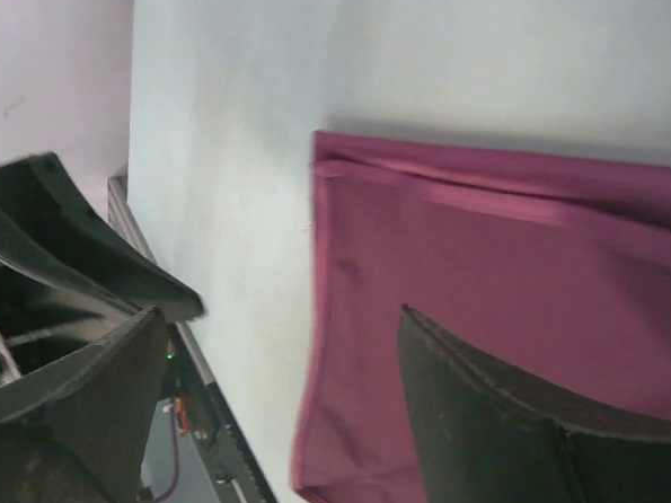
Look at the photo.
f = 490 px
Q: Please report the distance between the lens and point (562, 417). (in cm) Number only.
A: 7.1
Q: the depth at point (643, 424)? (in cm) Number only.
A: 6.8
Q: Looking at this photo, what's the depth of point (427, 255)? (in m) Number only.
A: 0.224
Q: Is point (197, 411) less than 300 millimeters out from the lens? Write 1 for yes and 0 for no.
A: 0
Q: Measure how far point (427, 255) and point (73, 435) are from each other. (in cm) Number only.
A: 17.2
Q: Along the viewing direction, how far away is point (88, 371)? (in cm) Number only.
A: 8.8
